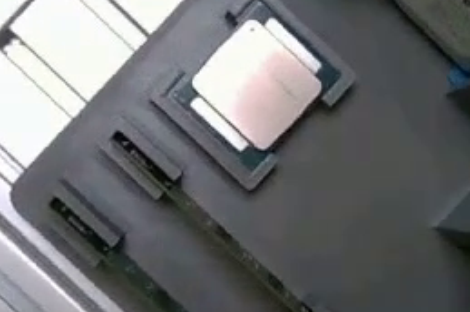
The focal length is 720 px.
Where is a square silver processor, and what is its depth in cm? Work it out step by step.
Location: (253, 82)
Opposite edges: (223, 43), (298, 119)
Size in pixels = √((298 − 223)² + (119 − 43)²) = 107 px
Real size ≈ 4.3 cm
Depth = focal length × real size ÷ size in pixels = 720 × 4.3 ÷ 107 = 28.9 cm
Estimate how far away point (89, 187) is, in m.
0.305
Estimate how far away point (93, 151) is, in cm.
30.4
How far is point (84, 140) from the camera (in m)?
0.304
